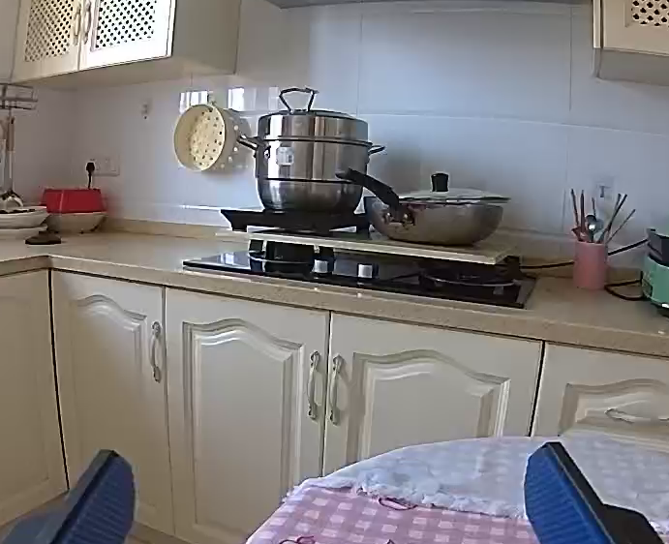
Quick sanity check: pixel x=251, y=153 more than 4 metres out from the camera? Return a boolean.
False
Depth-wise, pixel x=446, y=222 or pixel x=45, y=43: which comes first?
Pixel x=446, y=222.
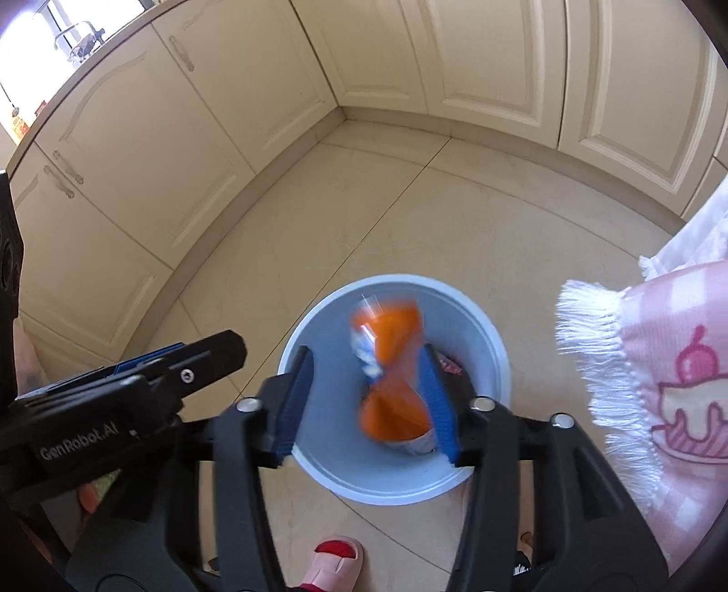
Quick sanity check: pixel x=510, y=271 more than 0.2 metres out from the camera? Return a boolean.
True
Depth-wise, pixel x=329, y=511 or pixel x=237, y=358: which comes first?
Pixel x=237, y=358.
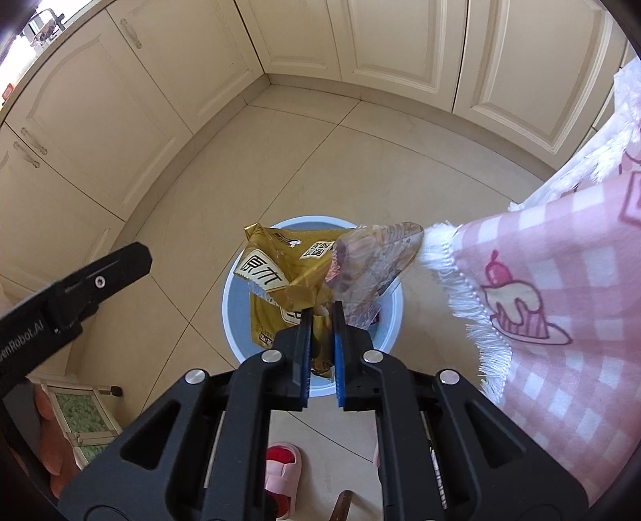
Quick sanity check: pixel x=260, y=213 more than 1.1 metres out from the camera? Return a boolean.
False
Depth-wise, pixel x=505, y=364 or pixel x=326, y=99: which comes first?
Pixel x=505, y=364.
